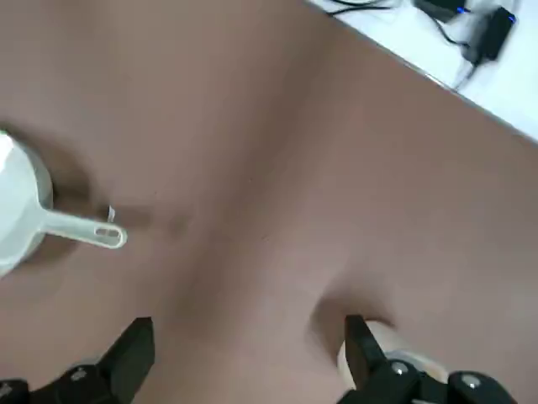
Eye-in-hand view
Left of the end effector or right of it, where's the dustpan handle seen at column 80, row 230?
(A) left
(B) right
(A) left
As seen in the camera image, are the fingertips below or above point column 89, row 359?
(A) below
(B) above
(B) above
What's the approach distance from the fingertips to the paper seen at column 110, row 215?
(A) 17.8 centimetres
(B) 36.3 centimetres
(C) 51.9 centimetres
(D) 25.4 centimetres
(B) 36.3 centimetres
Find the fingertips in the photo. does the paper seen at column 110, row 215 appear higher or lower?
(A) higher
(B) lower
(A) higher
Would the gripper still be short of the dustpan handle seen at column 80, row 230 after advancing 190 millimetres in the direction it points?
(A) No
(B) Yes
(B) Yes
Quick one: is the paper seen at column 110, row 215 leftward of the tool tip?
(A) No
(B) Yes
(B) Yes
